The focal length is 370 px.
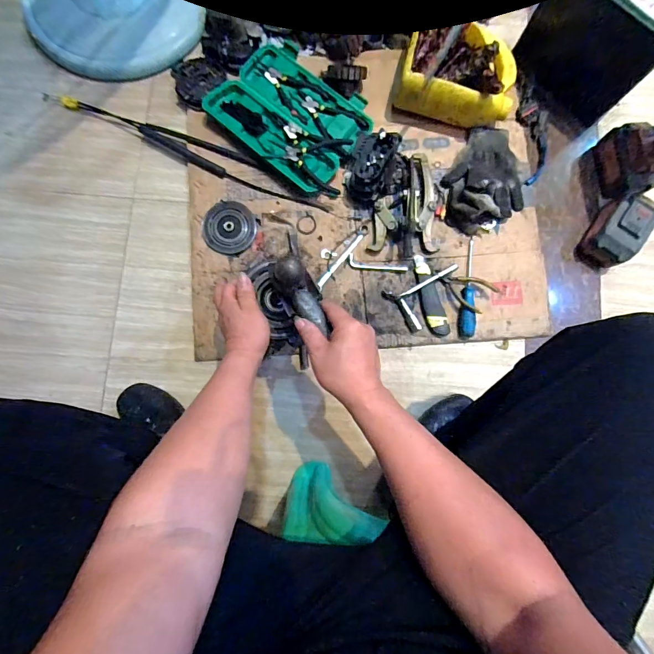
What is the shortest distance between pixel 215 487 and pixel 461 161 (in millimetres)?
753

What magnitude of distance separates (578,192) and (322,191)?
0.528m

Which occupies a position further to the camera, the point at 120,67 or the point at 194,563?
the point at 120,67

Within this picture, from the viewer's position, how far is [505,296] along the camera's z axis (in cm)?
73.7

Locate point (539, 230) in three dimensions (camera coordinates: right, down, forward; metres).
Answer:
(0.430, -0.195, 0.757)

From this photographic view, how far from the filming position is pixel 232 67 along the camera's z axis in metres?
0.793

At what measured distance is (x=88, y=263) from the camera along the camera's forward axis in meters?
0.769

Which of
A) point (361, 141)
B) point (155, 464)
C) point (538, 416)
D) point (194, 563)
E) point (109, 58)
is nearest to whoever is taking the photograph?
point (194, 563)

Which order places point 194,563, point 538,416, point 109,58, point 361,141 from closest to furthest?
1. point 194,563
2. point 538,416
3. point 361,141
4. point 109,58

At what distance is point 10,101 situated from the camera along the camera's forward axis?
821mm

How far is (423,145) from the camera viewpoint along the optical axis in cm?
77.2

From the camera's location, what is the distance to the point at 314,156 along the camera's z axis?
2.467 ft

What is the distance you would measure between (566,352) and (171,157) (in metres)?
0.782

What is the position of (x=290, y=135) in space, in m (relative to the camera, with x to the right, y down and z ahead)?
(-0.074, -0.384, 0.748)

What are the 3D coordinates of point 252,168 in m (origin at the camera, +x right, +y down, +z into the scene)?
(-0.155, -0.329, 0.775)

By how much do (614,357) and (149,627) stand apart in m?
0.418

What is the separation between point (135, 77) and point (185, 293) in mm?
511

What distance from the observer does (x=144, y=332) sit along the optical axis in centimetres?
73.7

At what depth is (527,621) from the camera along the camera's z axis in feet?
0.869

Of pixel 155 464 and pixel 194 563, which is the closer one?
pixel 194 563

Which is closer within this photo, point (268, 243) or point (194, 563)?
point (194, 563)

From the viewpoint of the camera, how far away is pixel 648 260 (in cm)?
75.2

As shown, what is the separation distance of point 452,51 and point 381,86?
0.462 feet
